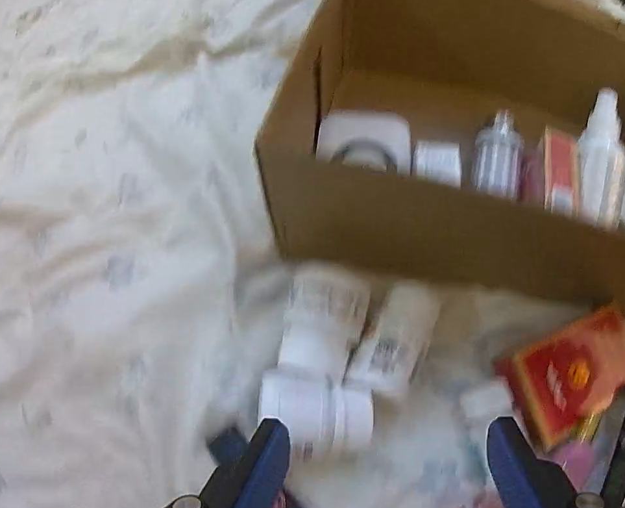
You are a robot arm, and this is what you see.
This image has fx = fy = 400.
From the camera's viewpoint, is point 218,193 closer in than point 158,80?
Options: No | Yes
Yes
Any idea how far point 218,193 is from point 425,418?
Options: 8.3 cm | 3.9 cm | 17.4 cm | 1.9 cm
17.4 cm
Has point 400,30 got more than 20 cm of space between it and the camera?
Options: Yes | No
Yes
Let me know the depth of point 320,360.
Options: 66.5 cm | 17.5 cm | 34.1 cm
17.5 cm
Could you estimate how far point 381,379 is from the camera?
Options: 91.3 cm | 17.0 cm | 52.2 cm | 29.8 cm
17.0 cm
